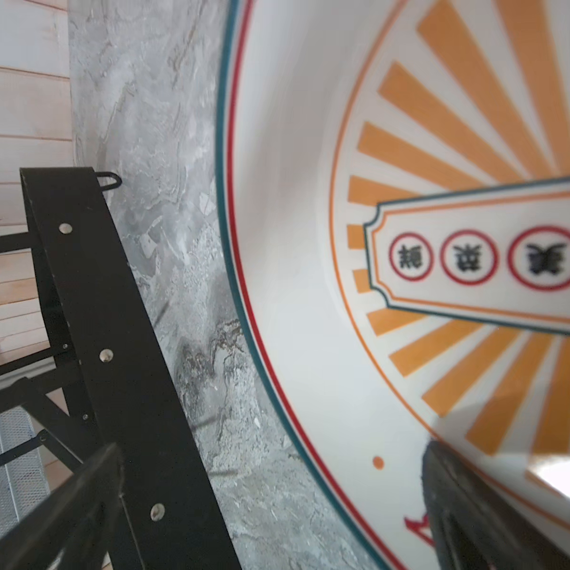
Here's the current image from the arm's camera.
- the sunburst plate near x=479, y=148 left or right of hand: right
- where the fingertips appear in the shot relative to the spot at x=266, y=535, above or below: above
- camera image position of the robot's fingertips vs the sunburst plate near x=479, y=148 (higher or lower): lower
